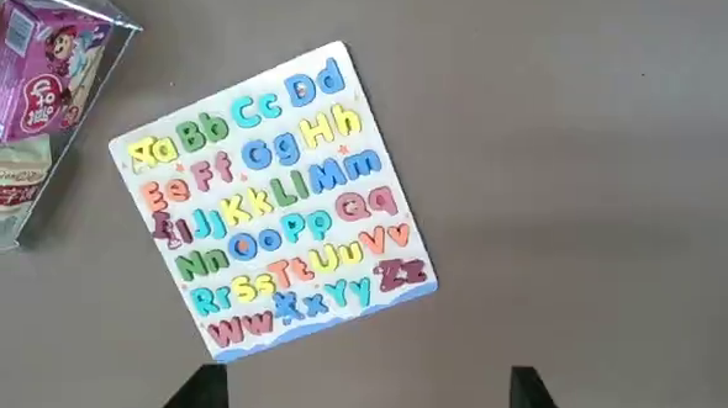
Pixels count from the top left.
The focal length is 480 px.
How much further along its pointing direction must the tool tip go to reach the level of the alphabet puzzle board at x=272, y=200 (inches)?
15.8 in
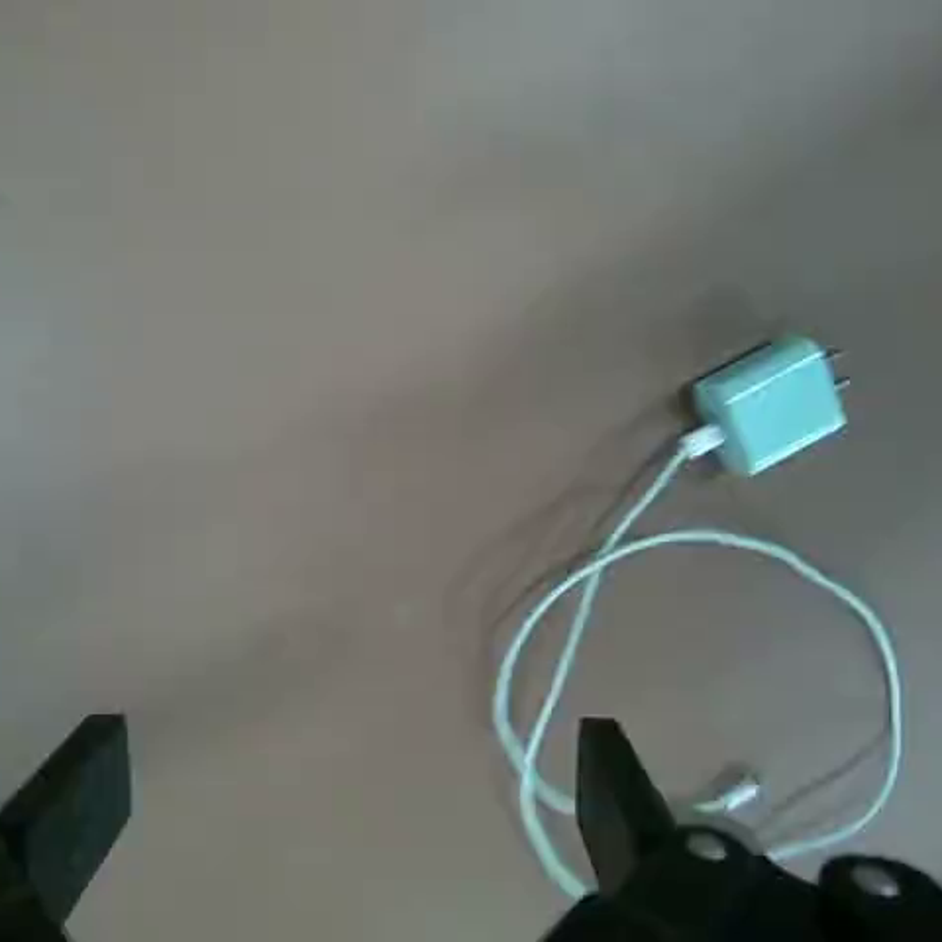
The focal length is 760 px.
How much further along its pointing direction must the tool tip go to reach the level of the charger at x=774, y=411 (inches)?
6.1 in
